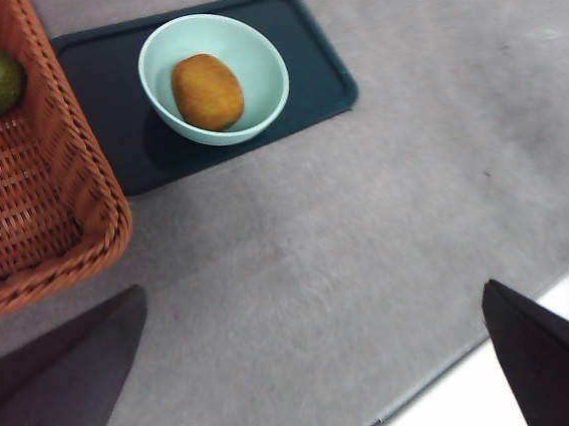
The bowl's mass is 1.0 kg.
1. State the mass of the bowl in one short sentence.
The bowl's mass is 1.0 kg.
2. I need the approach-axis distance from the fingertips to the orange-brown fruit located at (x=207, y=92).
28.4 cm
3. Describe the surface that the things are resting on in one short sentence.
They are on a mottled grey, flat surface.
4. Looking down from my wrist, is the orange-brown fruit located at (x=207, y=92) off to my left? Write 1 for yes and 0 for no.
1
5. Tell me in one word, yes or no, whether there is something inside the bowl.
Yes
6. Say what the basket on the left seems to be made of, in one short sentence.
It seems to be made of woven wicker or rattan-like strands.
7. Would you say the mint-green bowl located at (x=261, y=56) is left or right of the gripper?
left
